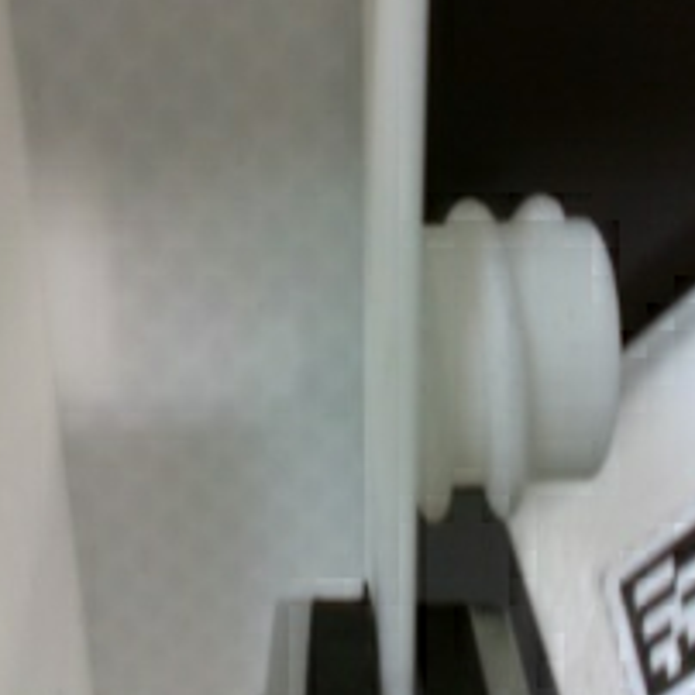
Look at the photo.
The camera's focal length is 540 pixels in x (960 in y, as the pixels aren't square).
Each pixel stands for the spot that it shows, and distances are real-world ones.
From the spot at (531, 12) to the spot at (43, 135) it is 89 mm.
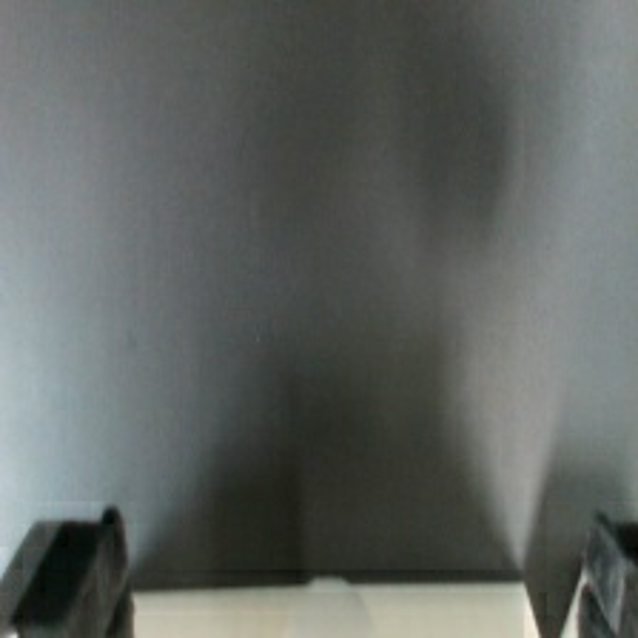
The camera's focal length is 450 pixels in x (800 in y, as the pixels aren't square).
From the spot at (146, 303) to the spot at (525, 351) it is 90 mm.
